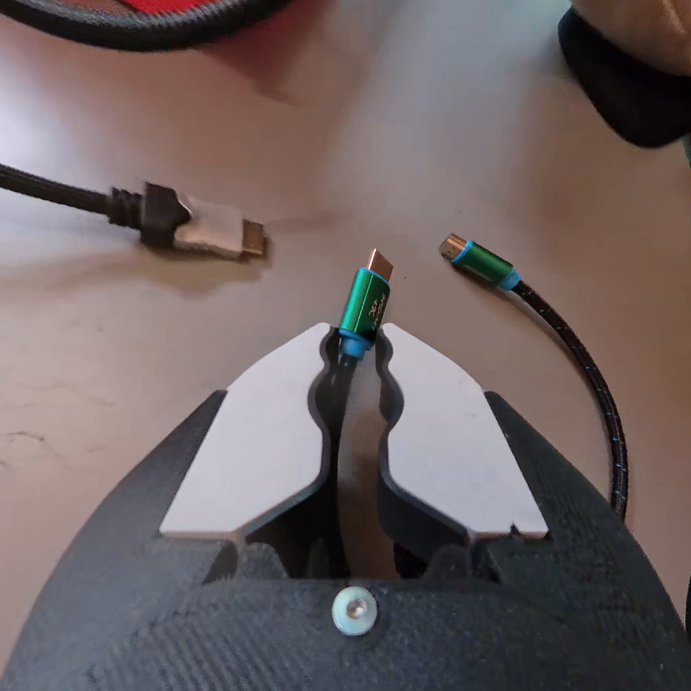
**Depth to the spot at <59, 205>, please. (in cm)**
Estimated at 14.7 centimetres.

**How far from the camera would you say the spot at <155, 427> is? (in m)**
It's roughly 0.138 metres from the lens.

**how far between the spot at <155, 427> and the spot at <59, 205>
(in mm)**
About 92 millimetres, straight-line.

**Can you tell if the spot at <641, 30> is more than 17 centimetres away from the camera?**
yes

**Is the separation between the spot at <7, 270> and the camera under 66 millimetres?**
no

